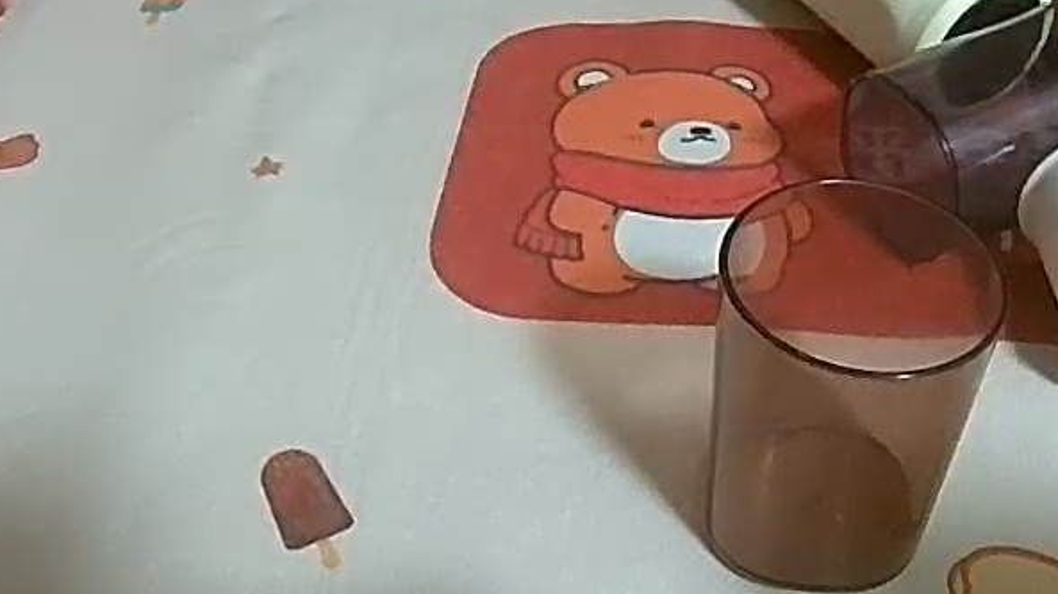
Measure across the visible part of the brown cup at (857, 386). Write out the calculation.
Real size ≈ 6.1 cm
Edge pixels: (715, 379), (975, 392)
Size in pixels = √((975 − 715)² + (392 − 379)²) = 260 px
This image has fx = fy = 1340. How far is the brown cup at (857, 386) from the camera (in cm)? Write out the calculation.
Depth = focal length × real size ÷ size in pixels = 1340 × 6.1 ÷ 260 = 31.4 cm
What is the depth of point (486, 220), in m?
0.471
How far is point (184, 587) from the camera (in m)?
0.364
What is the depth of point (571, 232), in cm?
46.5
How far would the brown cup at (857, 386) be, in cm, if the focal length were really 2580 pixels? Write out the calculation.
Depth = focal length × real size ÷ size in pixels = 2580 × 6.1 ÷ 260 = 60.5 cm
